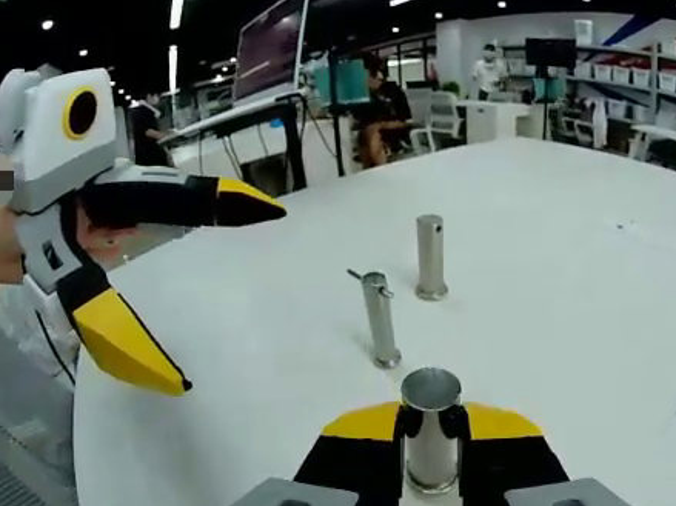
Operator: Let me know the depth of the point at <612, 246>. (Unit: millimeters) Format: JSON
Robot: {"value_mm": 259}
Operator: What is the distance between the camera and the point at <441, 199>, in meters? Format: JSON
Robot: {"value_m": 0.45}
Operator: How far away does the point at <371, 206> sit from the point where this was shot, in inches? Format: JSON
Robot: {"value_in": 18}
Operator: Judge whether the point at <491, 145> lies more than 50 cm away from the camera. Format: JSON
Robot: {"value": true}
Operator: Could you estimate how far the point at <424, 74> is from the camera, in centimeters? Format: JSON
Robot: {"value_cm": 527}
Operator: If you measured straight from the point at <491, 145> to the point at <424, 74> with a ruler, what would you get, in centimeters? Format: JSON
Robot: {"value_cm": 549}
